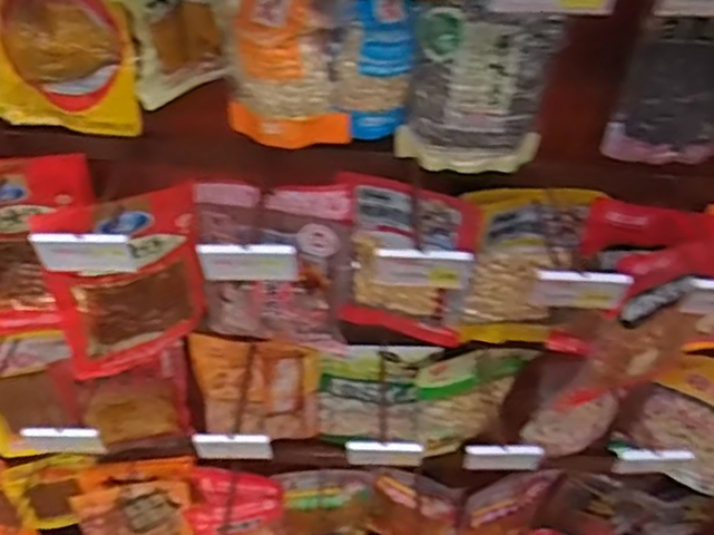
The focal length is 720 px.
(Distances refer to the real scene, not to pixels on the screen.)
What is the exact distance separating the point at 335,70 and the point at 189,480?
783mm

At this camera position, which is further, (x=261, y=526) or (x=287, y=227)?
(x=261, y=526)

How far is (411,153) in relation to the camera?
0.787 meters

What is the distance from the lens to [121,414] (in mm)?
1179

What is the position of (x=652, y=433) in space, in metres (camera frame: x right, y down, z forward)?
(0.478, 0.267, 1.161)

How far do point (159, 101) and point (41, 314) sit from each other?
0.330 m

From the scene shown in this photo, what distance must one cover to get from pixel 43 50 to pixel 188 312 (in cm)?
35.6

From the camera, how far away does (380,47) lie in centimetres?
69.0

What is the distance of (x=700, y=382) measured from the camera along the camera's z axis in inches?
42.22

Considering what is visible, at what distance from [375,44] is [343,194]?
0.632 feet

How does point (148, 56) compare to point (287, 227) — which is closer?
point (148, 56)

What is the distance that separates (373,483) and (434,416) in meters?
0.264

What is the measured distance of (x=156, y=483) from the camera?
1.188 meters

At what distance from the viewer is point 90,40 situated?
27.31 inches

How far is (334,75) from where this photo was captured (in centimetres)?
70.4

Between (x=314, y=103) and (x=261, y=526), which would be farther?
(x=261, y=526)

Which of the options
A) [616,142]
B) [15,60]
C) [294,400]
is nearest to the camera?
[15,60]

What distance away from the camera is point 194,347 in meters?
1.034

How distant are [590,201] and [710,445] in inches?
21.22

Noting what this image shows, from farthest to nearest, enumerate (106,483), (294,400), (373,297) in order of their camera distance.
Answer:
(106,483)
(294,400)
(373,297)

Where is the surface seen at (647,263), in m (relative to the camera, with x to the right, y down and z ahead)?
(0.315, -0.004, 0.773)

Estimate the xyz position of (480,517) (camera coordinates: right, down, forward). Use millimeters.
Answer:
(214, 431, 1250)

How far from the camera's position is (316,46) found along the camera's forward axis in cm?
67.3
